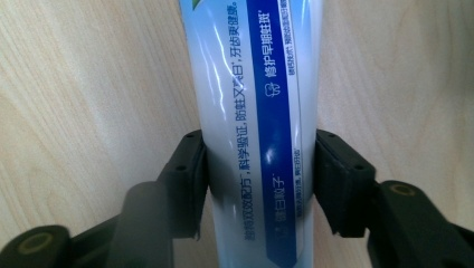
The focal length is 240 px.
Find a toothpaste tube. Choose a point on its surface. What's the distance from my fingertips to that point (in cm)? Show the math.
Where the fingertips would meet: at (255, 147), depth ~ 11.2 cm
Toothpaste tube: at (257, 128), depth ~ 6.9 cm
Forward = object depth - fingertip depth = 6.9 - 11.2 = -4.3 cm
Right of the fingertips ~ -0.3 cm
Down from the fingertips ~ -0.8 cm
Straight-line distance = sqrt(forward**2 + right**2 + down**2) = sqrt((-4.3)**2 + (-0.3)**2 + (-0.8)**2) = 4.4 cm
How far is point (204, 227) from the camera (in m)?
0.116
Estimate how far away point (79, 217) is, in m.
0.115
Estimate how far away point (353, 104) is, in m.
0.104
